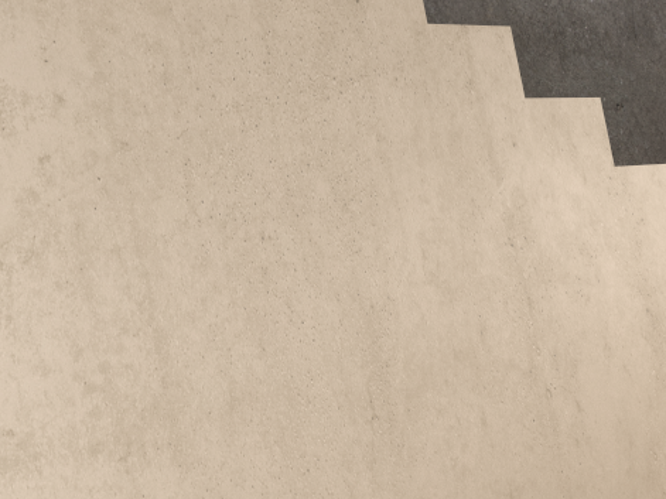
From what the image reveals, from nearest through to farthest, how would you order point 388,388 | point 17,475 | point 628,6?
point 17,475 → point 388,388 → point 628,6

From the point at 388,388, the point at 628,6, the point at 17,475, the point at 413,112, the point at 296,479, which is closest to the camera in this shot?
the point at 17,475

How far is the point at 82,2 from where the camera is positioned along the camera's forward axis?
2.51 metres

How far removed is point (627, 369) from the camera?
119 inches

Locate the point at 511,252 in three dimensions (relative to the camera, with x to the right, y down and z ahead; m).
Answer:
(0.42, 0.01, 2.92)

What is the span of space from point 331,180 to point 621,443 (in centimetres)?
96

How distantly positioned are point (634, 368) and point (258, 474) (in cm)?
107

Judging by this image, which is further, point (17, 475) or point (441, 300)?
point (441, 300)

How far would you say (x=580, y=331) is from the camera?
2970 millimetres

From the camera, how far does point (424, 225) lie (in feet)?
9.21

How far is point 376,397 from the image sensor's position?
2.64 metres

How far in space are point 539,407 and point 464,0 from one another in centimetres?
170

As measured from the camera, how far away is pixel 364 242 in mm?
2712

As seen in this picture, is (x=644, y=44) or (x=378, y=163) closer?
(x=378, y=163)

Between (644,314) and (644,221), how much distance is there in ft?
0.80

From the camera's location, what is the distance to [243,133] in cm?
262

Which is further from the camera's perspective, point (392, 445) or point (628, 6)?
point (628, 6)

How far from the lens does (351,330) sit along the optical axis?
2.64 meters

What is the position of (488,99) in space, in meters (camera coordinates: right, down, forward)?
(0.37, -0.35, 2.99)

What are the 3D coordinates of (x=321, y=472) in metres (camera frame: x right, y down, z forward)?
(-0.02, 0.45, 2.53)

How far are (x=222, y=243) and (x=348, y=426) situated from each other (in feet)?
1.50

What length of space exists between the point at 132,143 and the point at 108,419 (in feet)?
1.78

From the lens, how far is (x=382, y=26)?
287cm
